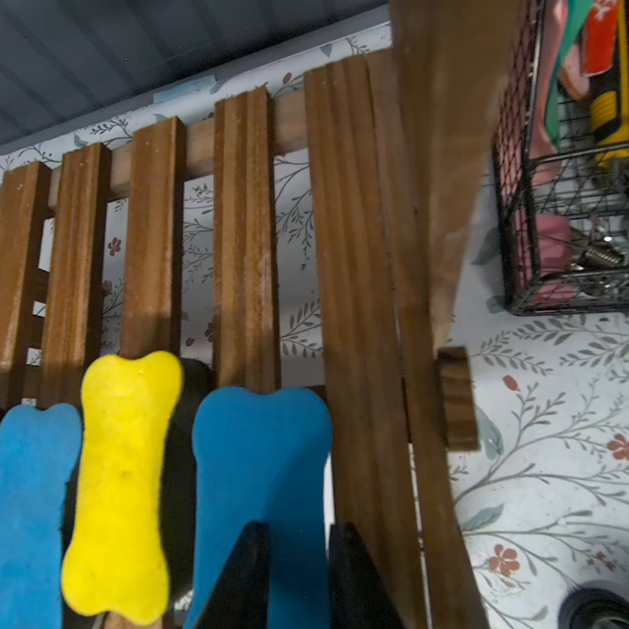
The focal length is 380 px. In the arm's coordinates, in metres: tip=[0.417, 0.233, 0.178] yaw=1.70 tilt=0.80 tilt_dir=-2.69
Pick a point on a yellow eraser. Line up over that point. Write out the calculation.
Yellow eraser: pixel (113, 560)
Going straight down, the gripper lands at: (304, 541)
Offset right in the picture ~ -0.058 m
Offset up in the picture ~ -0.009 m
Picture right, in the arm's axes = (cos(yaw), sin(yaw)) = (cos(1.70), sin(1.70)) = (-0.129, 0.992)
Picture up, in the arm's axes = (-sin(yaw), cos(yaw)) = (-0.992, -0.129)
Move = offset right * picture right + offset up * picture up = -0.058 * (-0.129, 0.992) + (-0.009) * (-0.992, -0.129) = (0.016, -0.056) m
Target = tip + move = (0.417, 0.233) + (0.016, -0.056) = (0.433, 0.177) m
Distance to move = sqrt(0.016**2 + (-0.056)**2) = 0.058 m
Lined up to begin with (within 0.02 m)? 0.058 >= 0.02, so no
